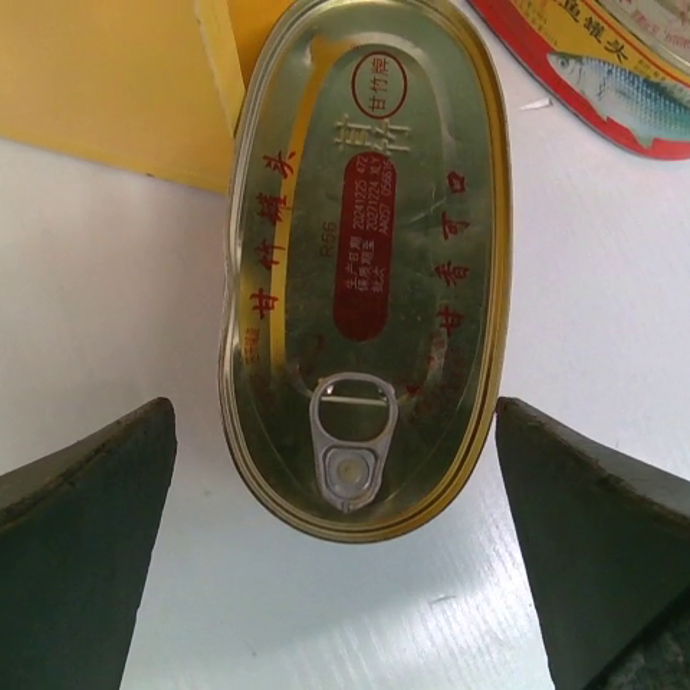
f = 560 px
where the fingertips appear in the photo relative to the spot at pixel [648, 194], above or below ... Below.
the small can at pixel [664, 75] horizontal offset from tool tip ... Right 9.5 cm.
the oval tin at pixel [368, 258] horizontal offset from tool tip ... Right 0.9 cm.
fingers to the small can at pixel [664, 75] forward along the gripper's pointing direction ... 8.0 cm.
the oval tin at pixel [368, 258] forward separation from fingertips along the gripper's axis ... 2.8 cm.
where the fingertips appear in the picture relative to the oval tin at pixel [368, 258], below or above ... Below.
